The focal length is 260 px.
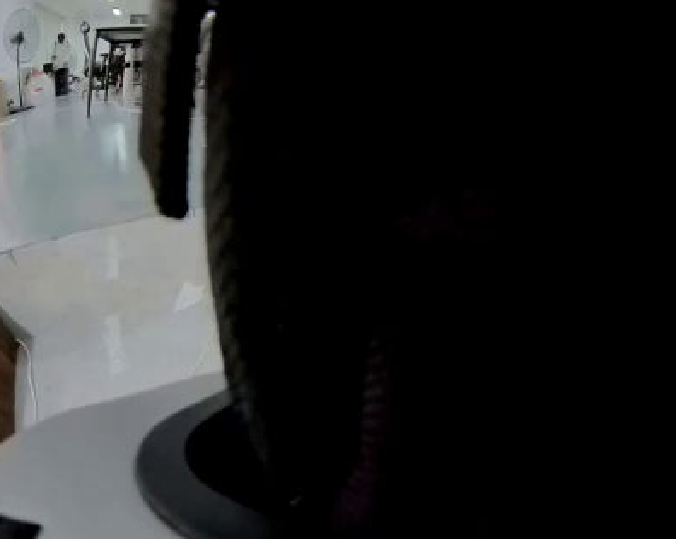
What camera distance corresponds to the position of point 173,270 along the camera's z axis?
27.58 inches

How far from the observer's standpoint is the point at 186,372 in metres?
0.577

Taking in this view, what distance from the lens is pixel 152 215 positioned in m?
0.611

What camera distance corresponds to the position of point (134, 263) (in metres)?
0.623

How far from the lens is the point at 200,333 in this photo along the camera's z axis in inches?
26.48

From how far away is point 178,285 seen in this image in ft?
2.375
